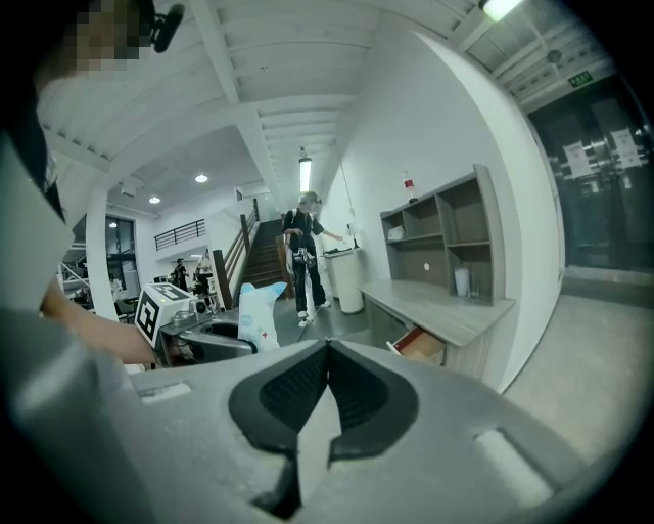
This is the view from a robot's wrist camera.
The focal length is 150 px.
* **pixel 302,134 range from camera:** 2.0 m.
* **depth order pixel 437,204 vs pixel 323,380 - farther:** Pixel 437,204.
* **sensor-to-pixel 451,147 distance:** 0.6 m.
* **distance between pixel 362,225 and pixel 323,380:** 2.1 m.
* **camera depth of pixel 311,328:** 1.7 m.
